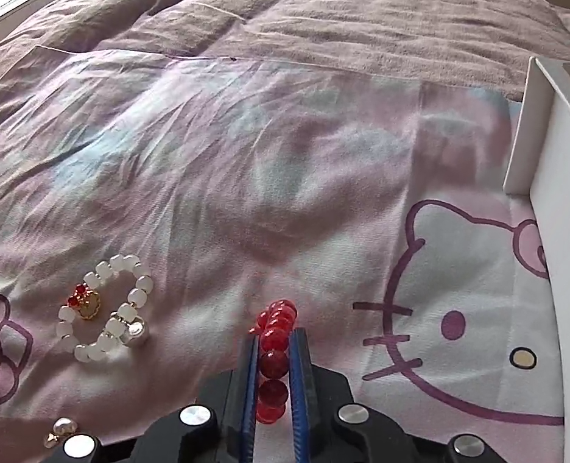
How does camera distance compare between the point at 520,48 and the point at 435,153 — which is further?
the point at 520,48

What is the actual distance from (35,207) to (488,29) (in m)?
0.54

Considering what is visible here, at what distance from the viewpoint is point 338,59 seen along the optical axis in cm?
33.9

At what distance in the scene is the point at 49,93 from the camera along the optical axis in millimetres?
338

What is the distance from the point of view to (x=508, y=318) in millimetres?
163

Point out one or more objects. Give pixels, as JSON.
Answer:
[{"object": "white bracelet", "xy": [105, 313]}, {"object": "pearl earring", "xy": [60, 431]}, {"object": "red bead bracelet", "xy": [274, 360]}]

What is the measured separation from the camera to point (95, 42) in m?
0.44

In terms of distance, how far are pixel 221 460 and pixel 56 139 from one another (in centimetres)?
32.6

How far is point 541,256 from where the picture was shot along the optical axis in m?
0.18

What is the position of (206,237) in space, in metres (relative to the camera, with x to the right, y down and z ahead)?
(-0.047, 0.004, 0.220)

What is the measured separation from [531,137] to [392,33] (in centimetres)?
26.6

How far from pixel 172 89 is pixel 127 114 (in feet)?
0.16

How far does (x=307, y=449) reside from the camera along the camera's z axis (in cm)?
7.1

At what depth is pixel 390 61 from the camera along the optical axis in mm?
332

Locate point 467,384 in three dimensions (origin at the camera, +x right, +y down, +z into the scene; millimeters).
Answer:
(85, 70, 148)

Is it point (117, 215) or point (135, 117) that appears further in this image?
point (135, 117)

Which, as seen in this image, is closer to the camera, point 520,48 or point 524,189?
point 524,189

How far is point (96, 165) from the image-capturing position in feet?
0.87
